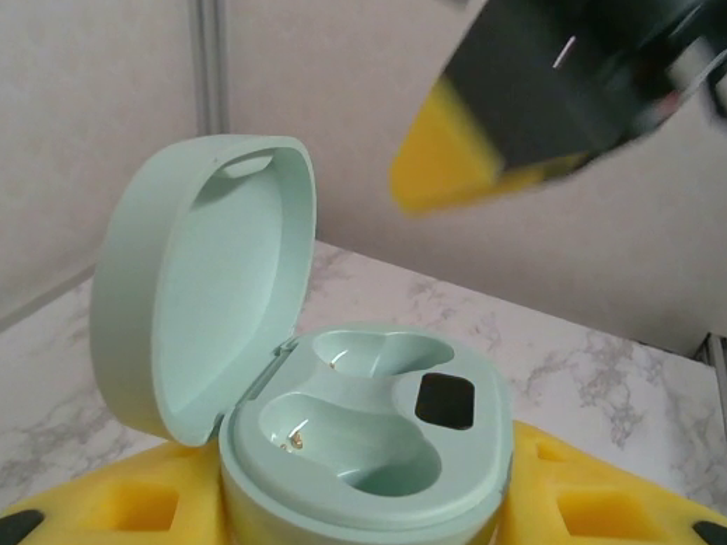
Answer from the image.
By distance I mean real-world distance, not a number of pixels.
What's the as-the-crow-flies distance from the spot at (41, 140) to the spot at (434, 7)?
45.6 cm
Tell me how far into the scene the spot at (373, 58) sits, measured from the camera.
69.0 cm
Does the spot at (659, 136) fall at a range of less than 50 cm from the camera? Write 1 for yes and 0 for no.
0
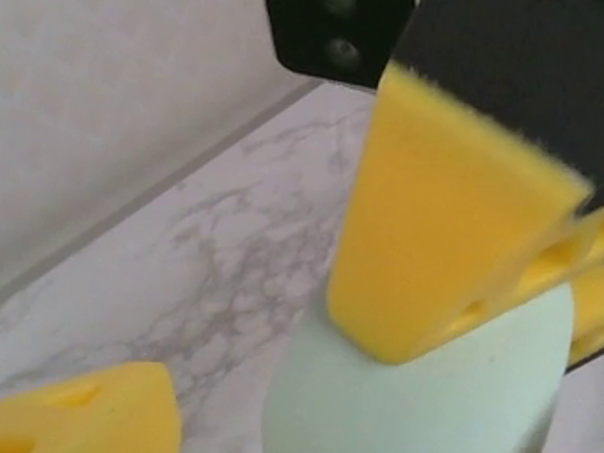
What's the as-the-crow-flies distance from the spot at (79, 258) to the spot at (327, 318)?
56.9 cm
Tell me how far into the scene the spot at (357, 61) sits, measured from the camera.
17.5 cm
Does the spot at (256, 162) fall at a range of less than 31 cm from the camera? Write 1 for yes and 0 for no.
0
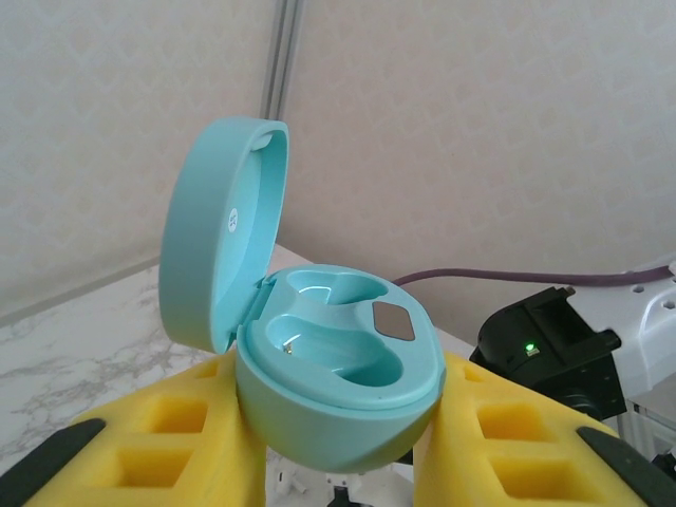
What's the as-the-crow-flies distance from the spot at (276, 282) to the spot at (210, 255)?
3.0 cm
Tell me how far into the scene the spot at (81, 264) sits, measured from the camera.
61.4 cm
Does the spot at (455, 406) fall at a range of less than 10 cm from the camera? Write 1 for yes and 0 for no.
1
